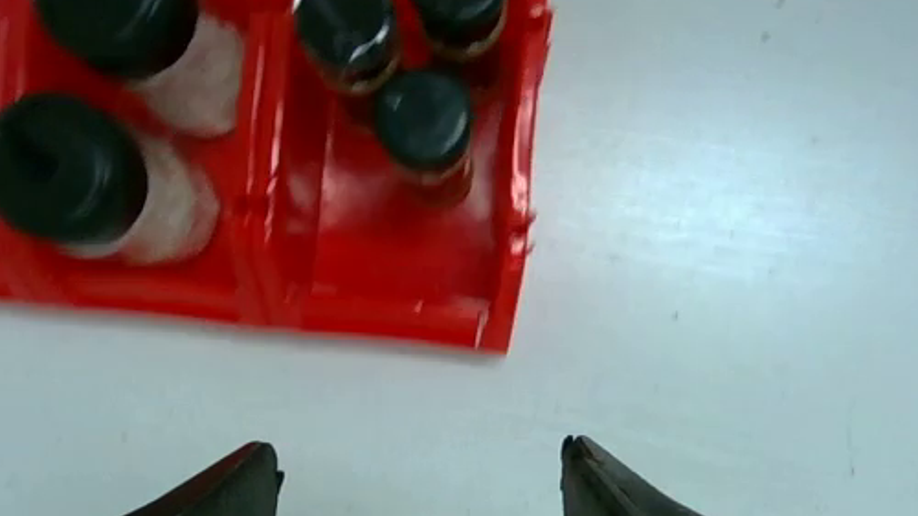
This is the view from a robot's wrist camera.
The distance from the fingertips to the white black-lidded jar @ [83, 184] is 22 centimeters.
The left/right gap between the gripper fingers and the red tray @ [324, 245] measures 6 centimeters to the left.
Lining my fingers up with the black knobbed lid @ [116, 0] takes a sideways move of 12 centimeters to the left.
